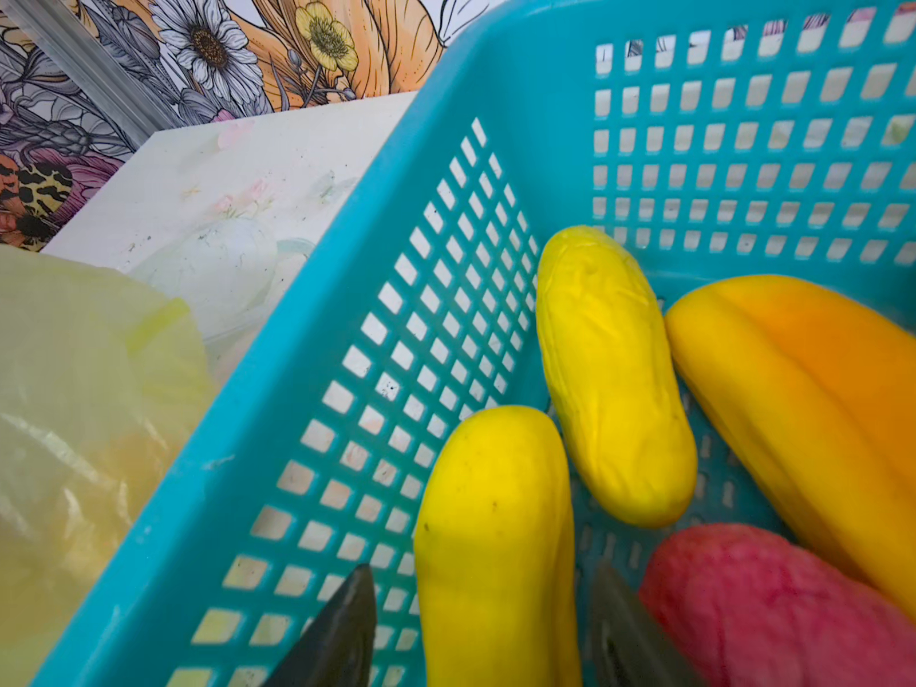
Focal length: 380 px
Operator: The arm must reach the yellow banana, starting from the pink-red fruit near (776, 607); which direction across the image is that, right or left?
(A) left (B) right
Robot: A
Operator: To slip past the pink-red fruit near (776, 607) without contact, should the gripper travel along the left or right part of the frame?
(A) left (B) right
Robot: A
Operator: In a photo editor, should I drag the yellow banana left or right to bring it horizontally closer to the orange-yellow mango?
(A) right (B) left
Robot: A
Operator: If y increases upward from the bottom of the image, is the y of the orange-yellow mango minus the y of the pink-red fruit near (776, 607) negative or positive?
(A) negative (B) positive
Robot: B
Operator: If the arm reached for the image centre instead of the orange-yellow mango, which way would it need to shift to reach the orange-yellow mango, left or right?
(A) left (B) right
Robot: B
